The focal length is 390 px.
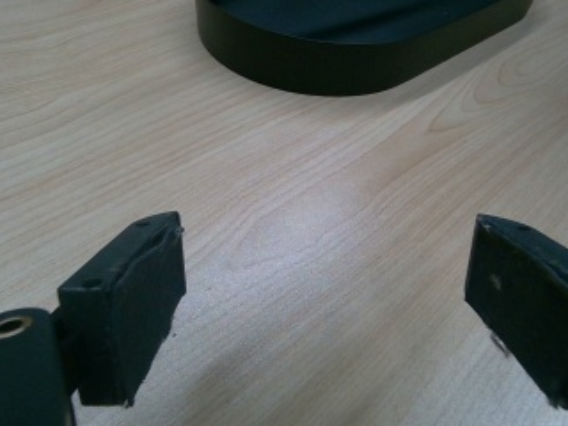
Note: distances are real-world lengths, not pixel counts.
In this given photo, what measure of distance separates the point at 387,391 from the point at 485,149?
5.30 inches

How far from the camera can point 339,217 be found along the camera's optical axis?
6.29 inches

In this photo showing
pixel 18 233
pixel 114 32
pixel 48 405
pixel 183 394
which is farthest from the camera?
pixel 114 32

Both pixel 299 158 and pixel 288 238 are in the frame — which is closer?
pixel 288 238

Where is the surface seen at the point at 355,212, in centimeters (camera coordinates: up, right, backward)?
(0.0, 3.0, -16.2)

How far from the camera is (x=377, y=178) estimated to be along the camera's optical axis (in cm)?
17.5

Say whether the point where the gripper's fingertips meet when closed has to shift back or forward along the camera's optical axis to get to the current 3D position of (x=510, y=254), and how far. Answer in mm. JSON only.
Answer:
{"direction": "back", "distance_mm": 35}

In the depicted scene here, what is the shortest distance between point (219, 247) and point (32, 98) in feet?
0.42

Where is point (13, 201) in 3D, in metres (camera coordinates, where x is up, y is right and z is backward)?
(0.005, -0.106, -0.152)

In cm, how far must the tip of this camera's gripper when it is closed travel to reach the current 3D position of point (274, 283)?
3.5

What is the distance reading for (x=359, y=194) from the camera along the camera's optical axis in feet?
0.55

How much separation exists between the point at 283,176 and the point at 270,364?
0.08m

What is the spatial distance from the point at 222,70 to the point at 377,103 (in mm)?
89

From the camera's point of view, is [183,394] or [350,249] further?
[350,249]

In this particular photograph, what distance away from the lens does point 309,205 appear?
163 millimetres

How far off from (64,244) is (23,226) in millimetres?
19

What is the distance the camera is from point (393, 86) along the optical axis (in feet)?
0.72

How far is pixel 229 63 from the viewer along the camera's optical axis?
216 mm

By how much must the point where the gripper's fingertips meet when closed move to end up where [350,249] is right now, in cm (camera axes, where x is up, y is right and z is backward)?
(-0.7, 1.5, -3.7)

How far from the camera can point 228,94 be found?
8.05 inches

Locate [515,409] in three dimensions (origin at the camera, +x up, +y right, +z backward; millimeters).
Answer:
(-62, 73, -119)

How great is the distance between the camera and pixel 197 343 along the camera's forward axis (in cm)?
12.4

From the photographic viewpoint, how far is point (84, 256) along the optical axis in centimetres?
14.0

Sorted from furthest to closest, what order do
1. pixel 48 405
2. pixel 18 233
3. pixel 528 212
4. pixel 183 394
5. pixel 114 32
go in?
pixel 114 32, pixel 528 212, pixel 18 233, pixel 183 394, pixel 48 405

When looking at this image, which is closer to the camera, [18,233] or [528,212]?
[18,233]

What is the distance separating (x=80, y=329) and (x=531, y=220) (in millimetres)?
176

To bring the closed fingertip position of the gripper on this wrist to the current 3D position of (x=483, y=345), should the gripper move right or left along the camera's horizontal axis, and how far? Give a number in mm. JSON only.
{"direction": "right", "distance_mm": 57}
